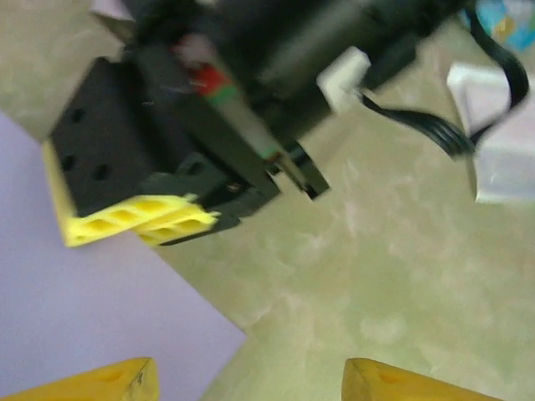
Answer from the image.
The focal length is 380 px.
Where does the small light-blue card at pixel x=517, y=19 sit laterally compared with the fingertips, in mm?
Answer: Should be 215 mm to the right.
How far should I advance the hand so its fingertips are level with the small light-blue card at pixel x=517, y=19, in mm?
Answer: 289 mm.
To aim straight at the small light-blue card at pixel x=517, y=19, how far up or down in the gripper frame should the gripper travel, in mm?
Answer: 74 mm up relative to the gripper axis.
